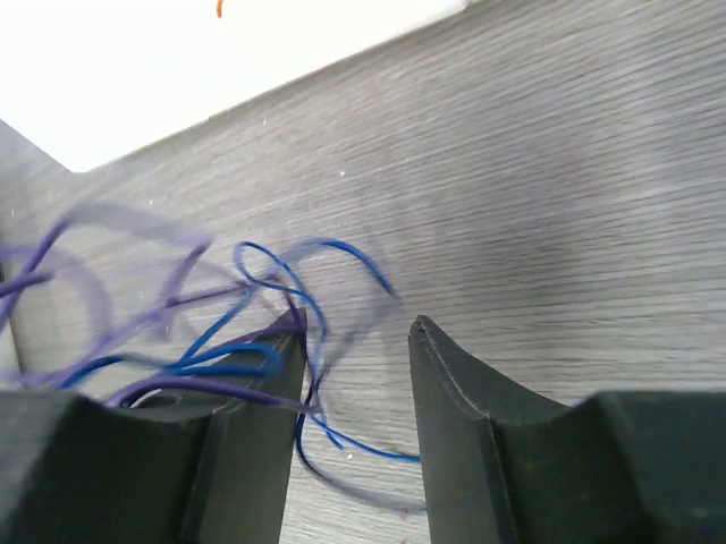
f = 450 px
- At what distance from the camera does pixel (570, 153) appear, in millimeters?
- 139 millimeters
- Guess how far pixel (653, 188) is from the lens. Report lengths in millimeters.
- 127 millimeters
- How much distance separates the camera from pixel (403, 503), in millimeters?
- 188 millimeters
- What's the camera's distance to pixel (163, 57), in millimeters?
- 168 millimeters
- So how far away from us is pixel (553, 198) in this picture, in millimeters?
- 143 millimeters
